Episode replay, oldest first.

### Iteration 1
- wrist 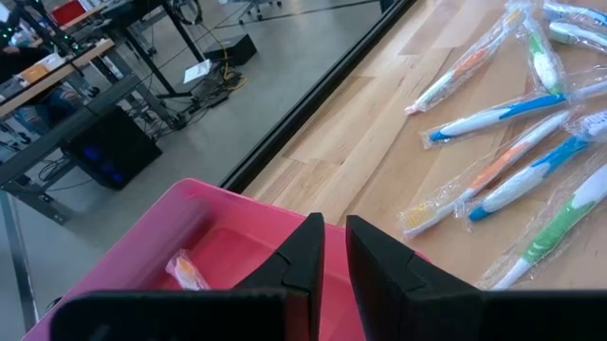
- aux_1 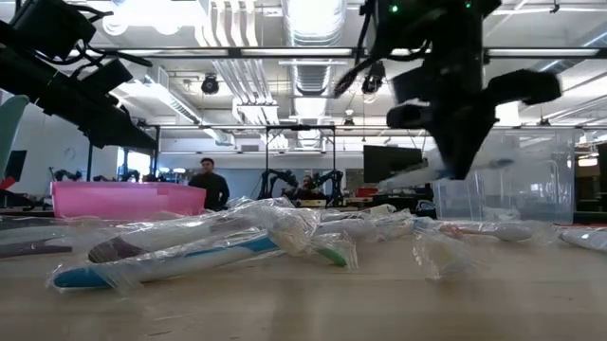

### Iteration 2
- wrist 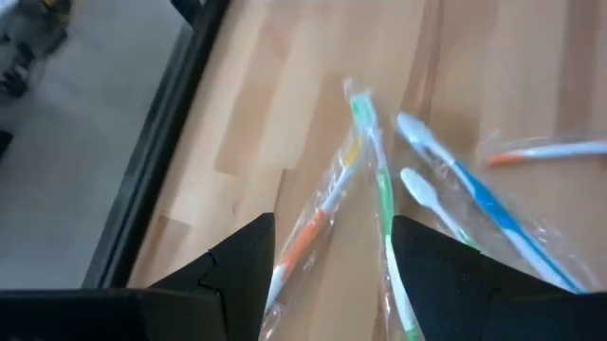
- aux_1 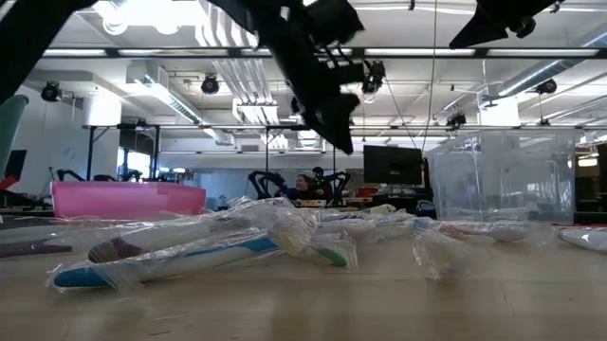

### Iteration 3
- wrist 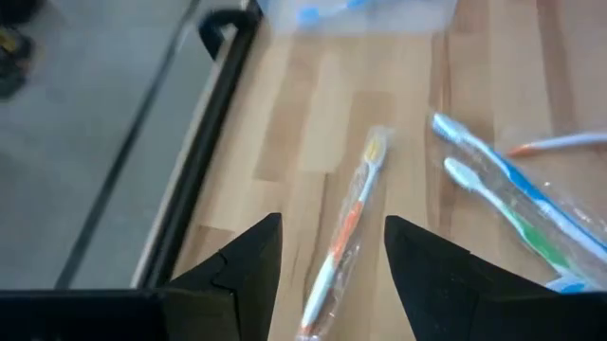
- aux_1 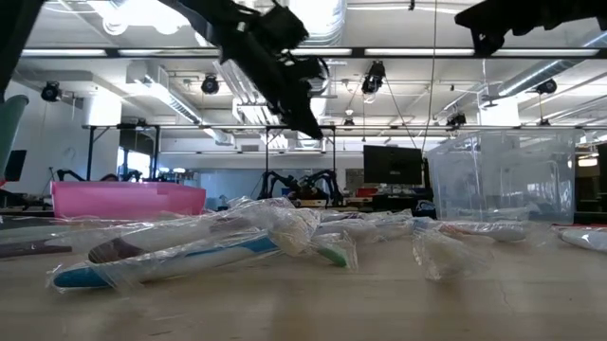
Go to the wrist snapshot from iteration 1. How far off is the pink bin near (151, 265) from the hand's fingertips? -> roughly 9.5 in
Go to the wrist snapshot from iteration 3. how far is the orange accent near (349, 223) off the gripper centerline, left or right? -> About 1.1 in right, I think.
